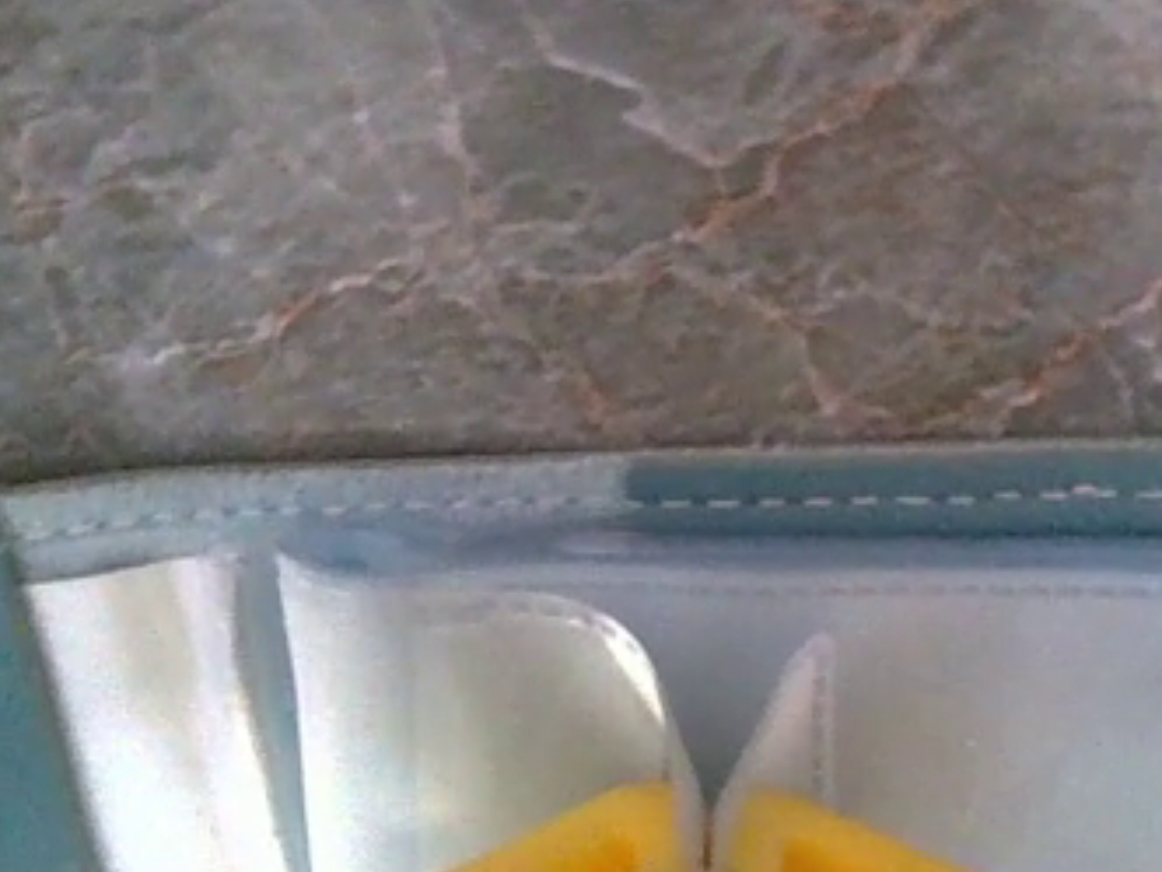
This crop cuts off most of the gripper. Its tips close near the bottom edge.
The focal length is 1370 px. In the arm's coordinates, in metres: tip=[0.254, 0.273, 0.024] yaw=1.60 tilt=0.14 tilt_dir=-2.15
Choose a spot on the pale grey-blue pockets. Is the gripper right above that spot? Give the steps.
Pale grey-blue pockets: pixel (1051, 705)
Spot straight below the gripper: (728, 804)
Gap right in the picture ≈ 0.022 m
Gap up in the picture ≈ 0.009 m
Picture right, in the arm's axes = (cos(yaw), sin(yaw)) = (cos(1.60), sin(1.60)) = (-0.029, 1.000)
Picture up, in the arm's axes = (-sin(yaw), cos(yaw)) = (-1.000, -0.029)
Move = gap right × picture right + gap up × picture up = 0.022 × (-0.029, 1.000) + 0.009 × (-1.000, -0.029) = (-0.010, 0.022) m
Target = tip + move = (0.254, 0.273) + (-0.010, 0.022) = (0.244, 0.295) m
Length of the move = √((-0.010)² + 0.022²) = 0.024 m
Lined up (within 0.02 m)? 0.024 ≥ 0.02, so no
